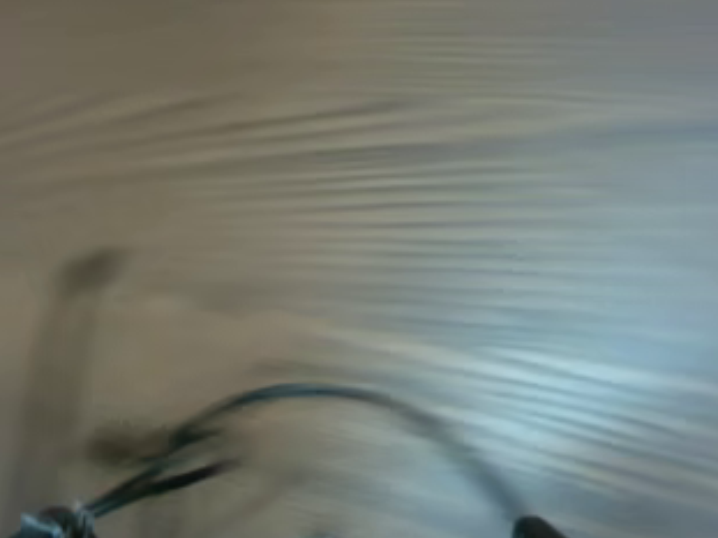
> Along the viewing direction, how far away is the point at <347, 176>?
Approximately 0.394 m
> the depth at the point at <294, 326>?
Approximately 0.387 m
> Give me the direct distance from the point at <340, 19> to the point at <222, 225>.
Approximately 0.130 m
> Find the depth of the point at <121, 86>.
Approximately 0.451 m
> depth from camera for the point at <128, 266>
Approximately 0.425 m
> Tell me the distance from the viewpoint to the point at <340, 19>.
Approximately 0.412 m
> How far away from the viewer does the point at <278, 121> sit?
Approximately 0.412 m
